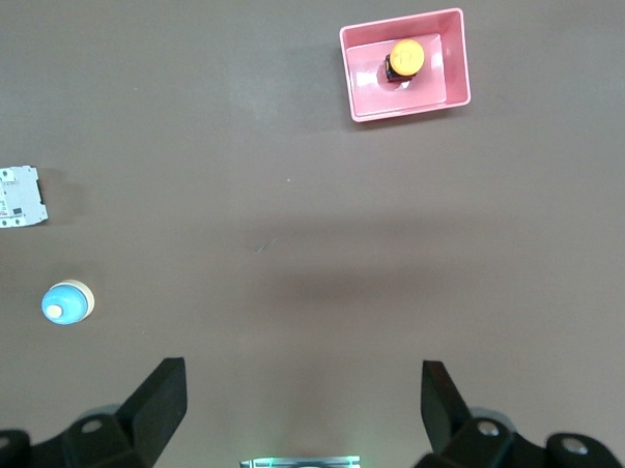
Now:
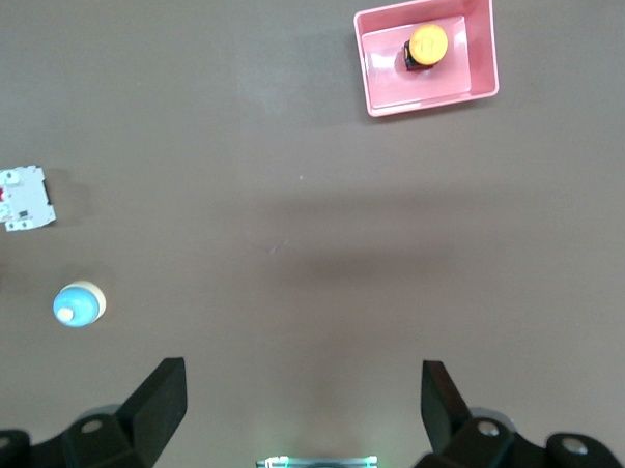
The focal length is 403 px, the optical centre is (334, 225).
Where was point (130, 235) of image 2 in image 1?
[121, 234]
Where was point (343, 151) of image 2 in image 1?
[328, 156]
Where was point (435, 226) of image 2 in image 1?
[415, 227]
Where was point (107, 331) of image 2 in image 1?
[94, 330]
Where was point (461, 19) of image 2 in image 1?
[437, 36]
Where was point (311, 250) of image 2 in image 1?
[297, 249]
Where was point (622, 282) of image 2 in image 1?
[587, 280]
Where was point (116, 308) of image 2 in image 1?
[105, 307]
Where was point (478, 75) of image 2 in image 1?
[452, 87]
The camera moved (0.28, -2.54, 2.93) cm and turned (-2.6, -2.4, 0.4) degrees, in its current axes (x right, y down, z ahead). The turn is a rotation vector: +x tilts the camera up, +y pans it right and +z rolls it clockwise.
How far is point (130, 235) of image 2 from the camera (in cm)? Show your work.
Same point in image 1: (121, 234)
Lens distortion: small
Without the rotation = (121, 234) rotated by (2.6, 2.4, -0.4) degrees = (142, 217)
Parallax in y = 217 - 235 = -18 px
Pixels from centre = 217 - 225 = -8 px
Depth = (focal length · move down - pixels from centre · move ahead) / parallax = (403 · (-2.54) - (-8) · 2.93) / (-18) = (-1023.62 - (-23.44)) / (-18) = -1000.18 / (-18) = 55.6 cm
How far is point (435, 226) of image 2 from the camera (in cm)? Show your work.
Same point in image 1: (415, 227)
Lens distortion: small
Without the rotation = (415, 227) rotated by (2.6, 2.4, -0.4) degrees = (433, 208)
Parallax in y = 208 - 226 = -18 px
Pixels from centre = 208 - 225 = -17 px
Depth = (focal length · move down - pixels from centre · move ahead) / parallax = (403 · (-2.54) - (-17) · 2.93) / (-18) = (-1023.62 - (-49.81)) / (-18) = -973.81 / (-18) = 54.1 cm
